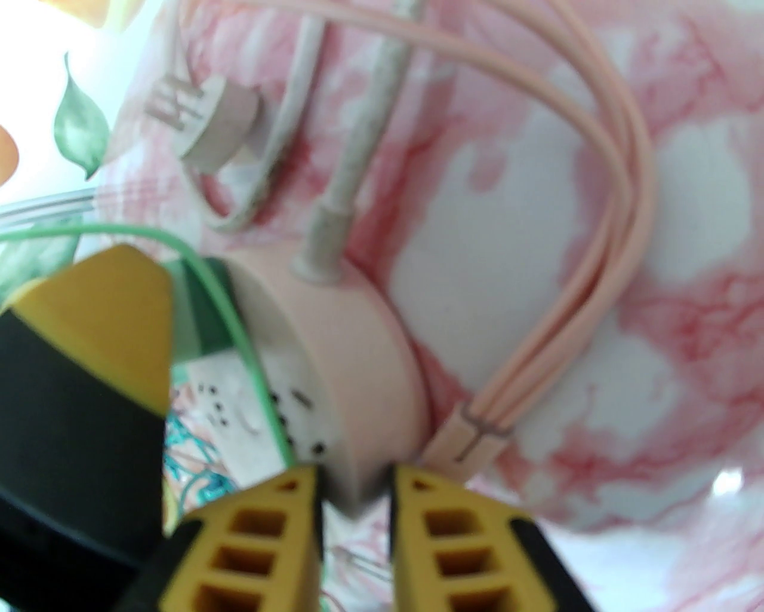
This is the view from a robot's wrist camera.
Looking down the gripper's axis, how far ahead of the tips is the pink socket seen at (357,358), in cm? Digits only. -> 1.5
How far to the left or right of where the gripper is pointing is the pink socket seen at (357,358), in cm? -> 0.2 left
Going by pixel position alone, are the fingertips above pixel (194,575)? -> yes
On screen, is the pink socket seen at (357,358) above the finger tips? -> yes
